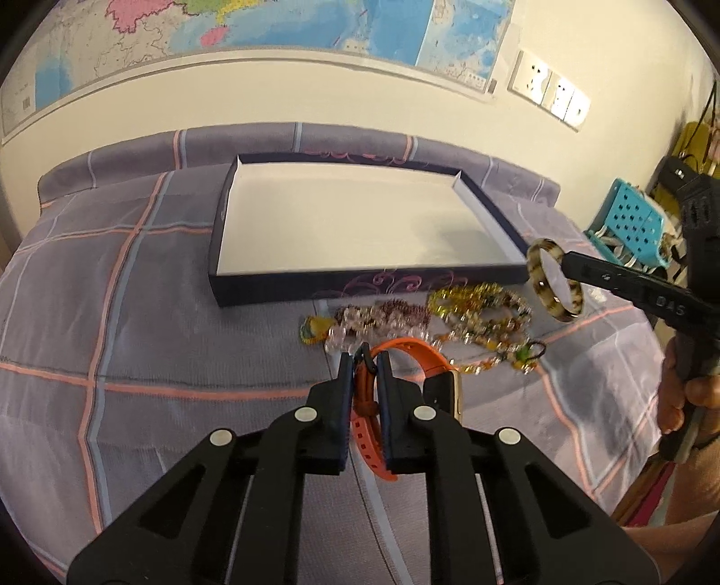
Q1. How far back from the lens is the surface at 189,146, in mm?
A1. 283 mm

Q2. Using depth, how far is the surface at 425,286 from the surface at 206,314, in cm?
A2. 16.5 cm

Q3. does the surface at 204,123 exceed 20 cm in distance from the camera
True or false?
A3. True

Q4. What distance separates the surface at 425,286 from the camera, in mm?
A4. 216 mm

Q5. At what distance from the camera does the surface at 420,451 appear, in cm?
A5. 6.9 cm

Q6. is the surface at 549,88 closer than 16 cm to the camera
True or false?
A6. False

